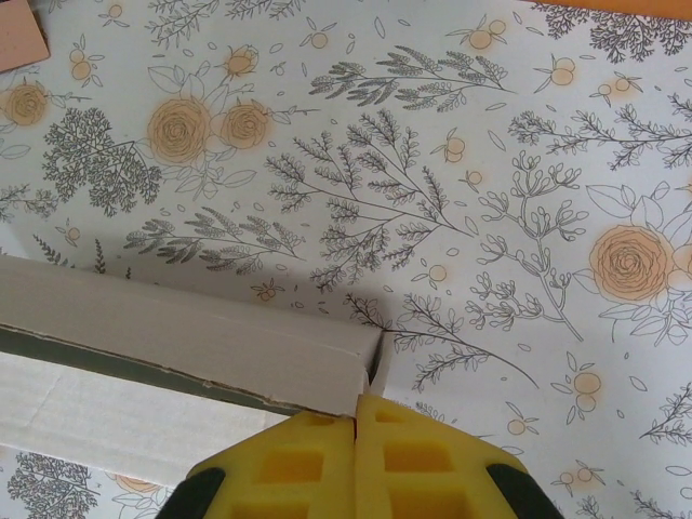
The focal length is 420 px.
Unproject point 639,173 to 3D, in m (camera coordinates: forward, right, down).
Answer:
(0.216, 0.150, -0.044)

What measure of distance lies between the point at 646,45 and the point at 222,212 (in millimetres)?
245

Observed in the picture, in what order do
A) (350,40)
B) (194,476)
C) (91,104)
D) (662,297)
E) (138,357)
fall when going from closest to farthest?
(194,476) → (138,357) → (662,297) → (350,40) → (91,104)

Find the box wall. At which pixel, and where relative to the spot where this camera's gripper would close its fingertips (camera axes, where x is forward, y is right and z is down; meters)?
(161, 324), offset (0.014, -0.049, -0.019)

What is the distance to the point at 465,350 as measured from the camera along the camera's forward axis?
0.224 metres

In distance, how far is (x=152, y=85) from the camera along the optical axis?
0.254 meters

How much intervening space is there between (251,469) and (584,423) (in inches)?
8.24

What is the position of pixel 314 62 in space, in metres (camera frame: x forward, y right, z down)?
(0.241, -0.020, -0.113)

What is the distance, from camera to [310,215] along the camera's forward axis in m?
0.238

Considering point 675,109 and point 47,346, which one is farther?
point 675,109

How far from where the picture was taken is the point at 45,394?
0.107 meters

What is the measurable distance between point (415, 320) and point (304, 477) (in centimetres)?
16.1

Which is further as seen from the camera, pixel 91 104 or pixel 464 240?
pixel 91 104

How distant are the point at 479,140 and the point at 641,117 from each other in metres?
0.083

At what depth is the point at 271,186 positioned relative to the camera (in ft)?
0.793

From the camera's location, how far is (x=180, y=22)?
25.4 cm

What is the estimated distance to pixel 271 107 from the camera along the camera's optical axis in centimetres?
24.4

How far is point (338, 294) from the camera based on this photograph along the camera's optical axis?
234 mm
